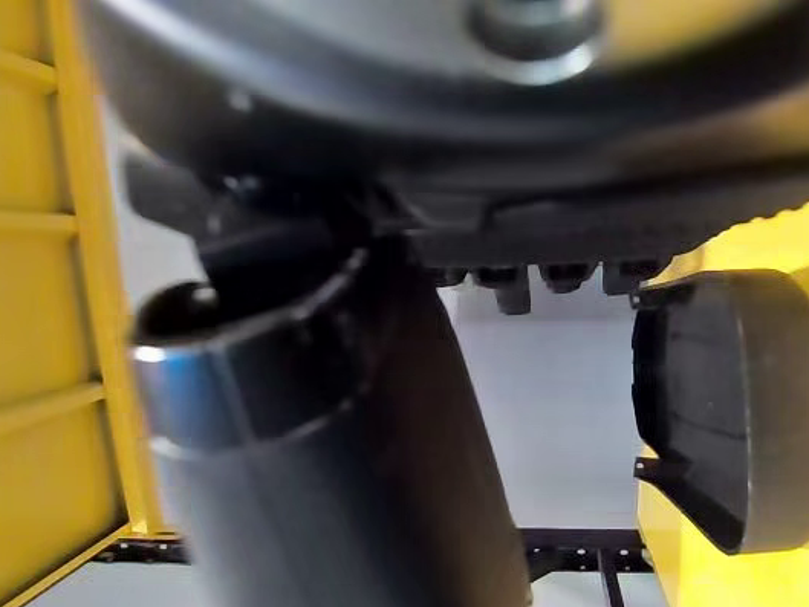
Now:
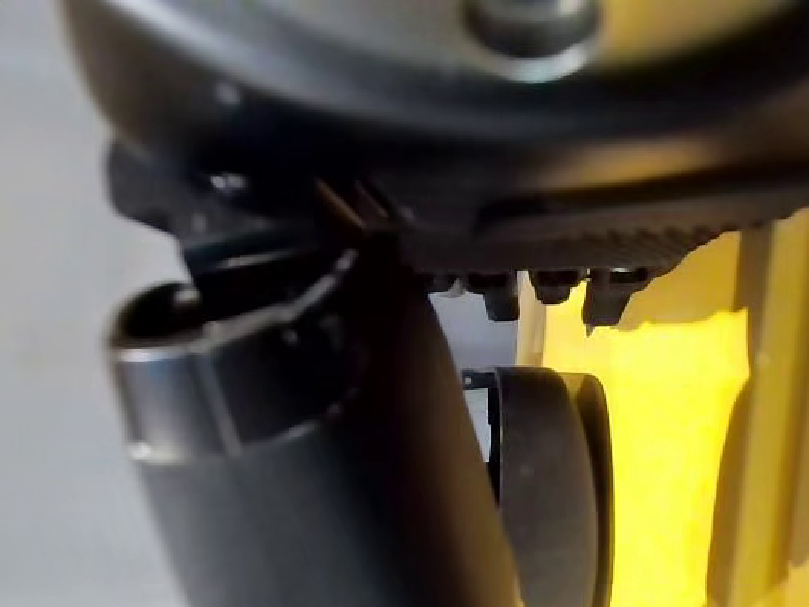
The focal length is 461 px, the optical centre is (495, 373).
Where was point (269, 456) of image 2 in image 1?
on the gripper
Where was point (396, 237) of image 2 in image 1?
on the gripper
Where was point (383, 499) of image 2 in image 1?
on the gripper
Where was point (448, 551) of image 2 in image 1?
on the gripper
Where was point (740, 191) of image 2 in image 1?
on the gripper
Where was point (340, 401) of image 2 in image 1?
on the gripper
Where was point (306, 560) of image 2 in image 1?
on the gripper
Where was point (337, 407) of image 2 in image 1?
on the gripper
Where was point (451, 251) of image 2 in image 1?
on the gripper
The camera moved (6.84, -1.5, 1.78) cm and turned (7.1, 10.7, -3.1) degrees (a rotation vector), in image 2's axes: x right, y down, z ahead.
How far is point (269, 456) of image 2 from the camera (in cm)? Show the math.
Same point in image 1: it moves with the camera, so can't triangulate
Estimated depth ≈ 4.2 cm
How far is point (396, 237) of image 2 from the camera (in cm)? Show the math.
Same point in image 1: it moves with the camera, so can't triangulate
Estimated depth ≈ 5.9 cm
